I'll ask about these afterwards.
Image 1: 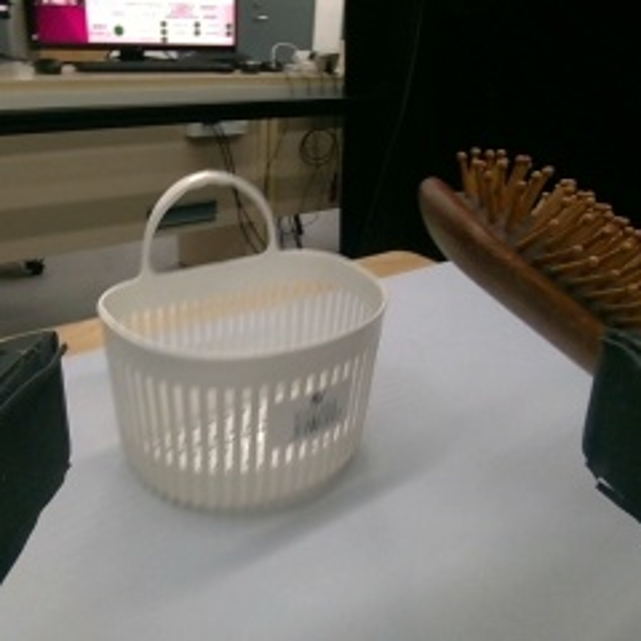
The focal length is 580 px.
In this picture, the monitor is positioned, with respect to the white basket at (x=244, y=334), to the left.
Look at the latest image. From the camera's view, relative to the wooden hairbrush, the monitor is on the left.
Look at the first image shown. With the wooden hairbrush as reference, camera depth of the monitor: farther.
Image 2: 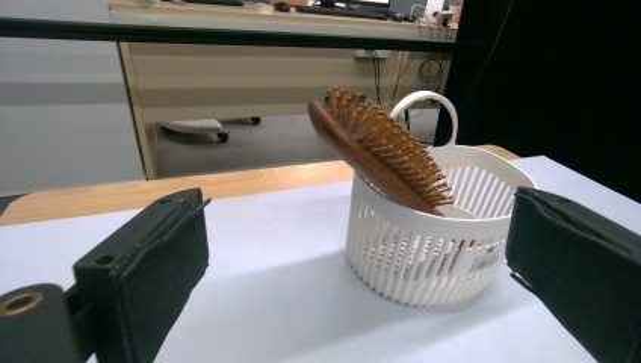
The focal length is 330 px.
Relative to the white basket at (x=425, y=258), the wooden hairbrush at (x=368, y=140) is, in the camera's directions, 2.0 in to the left, 3.3 in up and 1.8 in back.
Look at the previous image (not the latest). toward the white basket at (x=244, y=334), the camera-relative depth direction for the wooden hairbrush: farther
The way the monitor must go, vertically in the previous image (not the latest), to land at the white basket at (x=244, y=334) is down.
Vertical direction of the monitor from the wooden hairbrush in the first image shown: up
